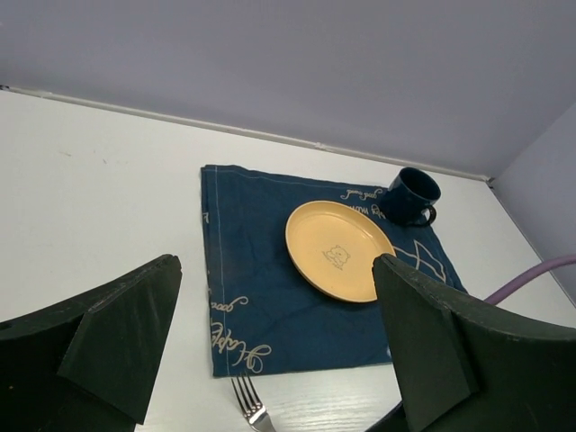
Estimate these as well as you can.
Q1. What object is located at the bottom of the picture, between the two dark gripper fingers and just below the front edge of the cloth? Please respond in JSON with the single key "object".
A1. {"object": "fork"}

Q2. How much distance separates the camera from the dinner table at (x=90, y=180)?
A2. Looks like 519 mm.

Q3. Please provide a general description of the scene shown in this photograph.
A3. A white table stands against a plain grey partition, with a dark blue cloth bearing light script lettering laid upon it. A pale yellow plate and a dark mug rest on the cloth, and a fork lies near its front edge. Two dark gripper fingers extend into the view from the bottom of the image.

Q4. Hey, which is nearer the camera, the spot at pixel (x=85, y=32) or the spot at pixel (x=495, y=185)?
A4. The spot at pixel (x=85, y=32) is the nearer one.

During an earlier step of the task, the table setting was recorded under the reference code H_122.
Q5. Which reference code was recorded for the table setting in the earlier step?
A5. H_122

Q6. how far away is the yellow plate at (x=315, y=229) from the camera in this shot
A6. Roughly 599 mm.

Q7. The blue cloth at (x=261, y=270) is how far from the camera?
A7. About 511 mm from the camera.

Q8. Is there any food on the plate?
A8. No, there is none.

